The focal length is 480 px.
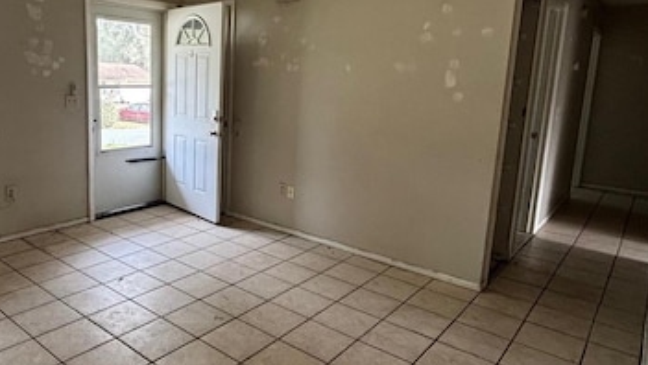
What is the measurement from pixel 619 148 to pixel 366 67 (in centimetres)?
439

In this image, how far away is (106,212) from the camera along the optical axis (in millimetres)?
4197

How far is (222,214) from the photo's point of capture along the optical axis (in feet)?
14.8

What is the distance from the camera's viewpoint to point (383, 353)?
2.58 metres

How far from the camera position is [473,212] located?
11.0ft

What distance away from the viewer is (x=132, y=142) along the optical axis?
4.34 meters

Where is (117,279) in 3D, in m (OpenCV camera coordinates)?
(-1.37, 0.64, 3.00)

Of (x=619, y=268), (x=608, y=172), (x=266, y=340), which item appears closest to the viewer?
(x=266, y=340)

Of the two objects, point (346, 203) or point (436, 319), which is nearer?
point (436, 319)

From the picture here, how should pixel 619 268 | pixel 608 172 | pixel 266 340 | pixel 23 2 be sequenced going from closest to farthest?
1. pixel 266 340
2. pixel 23 2
3. pixel 619 268
4. pixel 608 172

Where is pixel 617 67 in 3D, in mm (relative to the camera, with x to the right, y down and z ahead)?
(3390, -1410, 6460)

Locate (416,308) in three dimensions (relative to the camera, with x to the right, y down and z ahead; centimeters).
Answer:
(51, 74, 307)

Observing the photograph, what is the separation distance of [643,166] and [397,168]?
4.30 meters

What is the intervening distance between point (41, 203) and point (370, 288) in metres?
2.63

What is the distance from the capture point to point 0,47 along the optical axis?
10.1 feet

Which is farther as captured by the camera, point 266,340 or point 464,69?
point 464,69

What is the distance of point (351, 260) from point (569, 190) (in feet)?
12.5

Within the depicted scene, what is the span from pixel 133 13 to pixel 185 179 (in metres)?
1.62

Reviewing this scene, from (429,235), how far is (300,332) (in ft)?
4.16

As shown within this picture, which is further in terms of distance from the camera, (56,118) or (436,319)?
(56,118)

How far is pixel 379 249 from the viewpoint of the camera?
3.73 meters

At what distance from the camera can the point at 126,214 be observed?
4.28 metres

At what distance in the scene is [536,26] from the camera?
3634 mm
